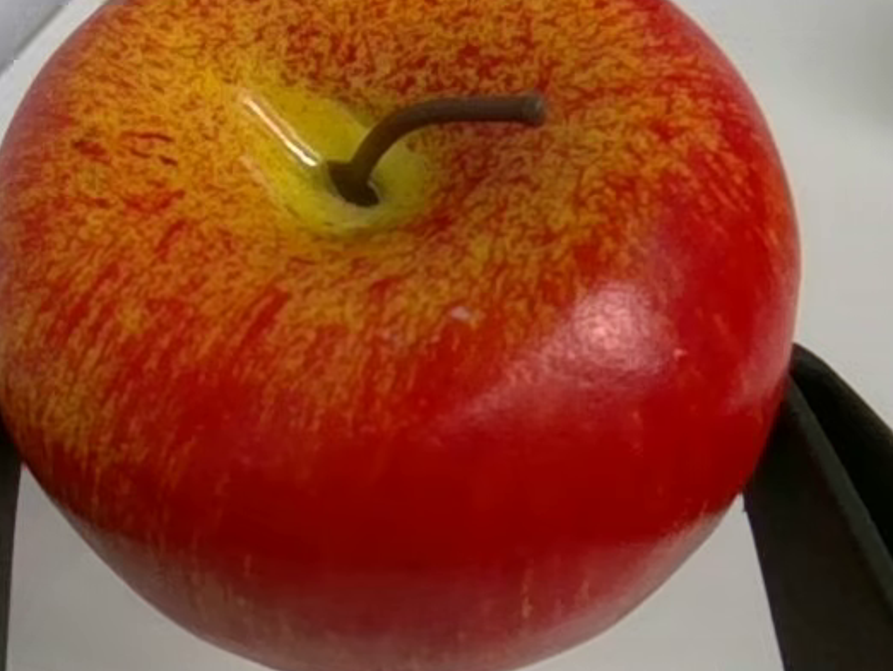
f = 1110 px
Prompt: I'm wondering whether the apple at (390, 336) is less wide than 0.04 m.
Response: nope

